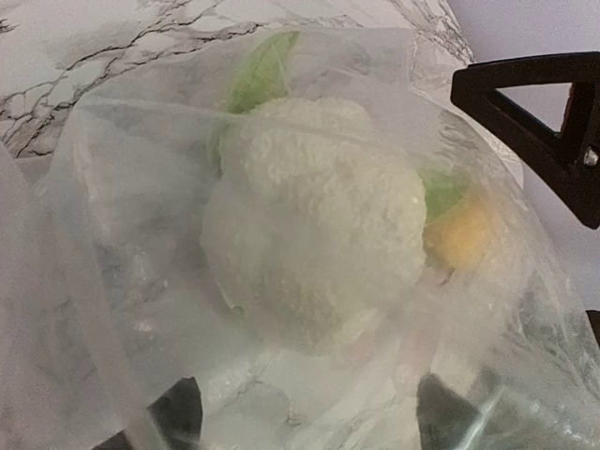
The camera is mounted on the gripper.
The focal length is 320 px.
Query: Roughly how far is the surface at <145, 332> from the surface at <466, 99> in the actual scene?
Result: 16.6 centimeters
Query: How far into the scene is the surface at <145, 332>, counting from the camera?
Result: 11.8 centimeters
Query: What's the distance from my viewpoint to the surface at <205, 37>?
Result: 15.2 centimeters
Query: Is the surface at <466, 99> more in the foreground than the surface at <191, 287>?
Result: yes
